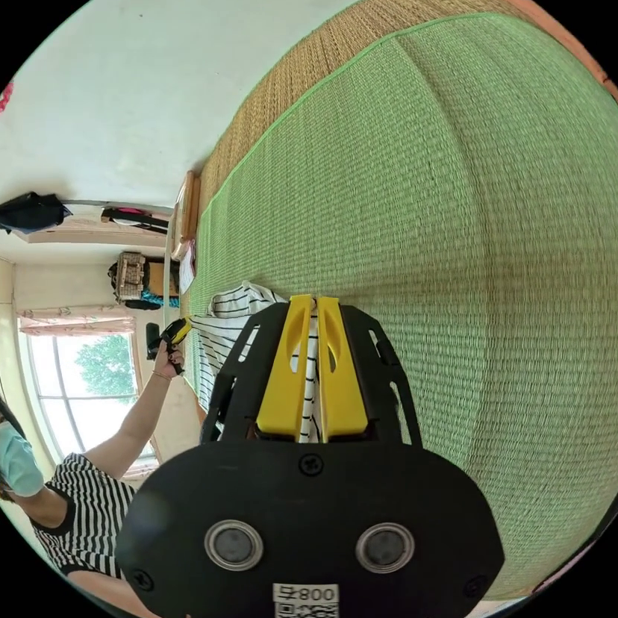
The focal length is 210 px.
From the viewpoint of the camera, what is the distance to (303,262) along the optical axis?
271 millimetres

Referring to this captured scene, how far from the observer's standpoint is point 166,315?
111.8 cm

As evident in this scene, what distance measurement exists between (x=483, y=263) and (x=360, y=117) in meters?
0.206

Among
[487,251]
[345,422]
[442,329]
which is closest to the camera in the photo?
[345,422]

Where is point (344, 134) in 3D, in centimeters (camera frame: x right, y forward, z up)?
(4.1, 19.5, 20.6)

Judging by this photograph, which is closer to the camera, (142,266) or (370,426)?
(370,426)

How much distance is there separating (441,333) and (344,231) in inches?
5.48

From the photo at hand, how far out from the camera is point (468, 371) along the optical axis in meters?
0.126

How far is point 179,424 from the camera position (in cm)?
293.5

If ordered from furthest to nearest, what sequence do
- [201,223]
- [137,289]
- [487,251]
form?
1. [137,289]
2. [201,223]
3. [487,251]

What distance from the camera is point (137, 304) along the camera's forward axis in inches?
95.66

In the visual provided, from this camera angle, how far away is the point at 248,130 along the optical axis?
0.412 m

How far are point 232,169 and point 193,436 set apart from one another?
4.149 metres

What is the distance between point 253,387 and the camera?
0.232 feet

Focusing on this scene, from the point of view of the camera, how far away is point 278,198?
0.312 metres

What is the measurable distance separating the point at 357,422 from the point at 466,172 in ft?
0.599

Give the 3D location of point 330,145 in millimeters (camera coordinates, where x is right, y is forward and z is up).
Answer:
(26, 214, 203)

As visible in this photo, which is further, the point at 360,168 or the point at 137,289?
the point at 137,289

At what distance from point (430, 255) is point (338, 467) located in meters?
0.157

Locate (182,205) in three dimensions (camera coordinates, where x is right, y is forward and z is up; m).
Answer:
(-0.592, 0.802, 0.474)

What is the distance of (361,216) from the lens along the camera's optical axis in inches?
7.57

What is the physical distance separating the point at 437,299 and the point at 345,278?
0.099 metres
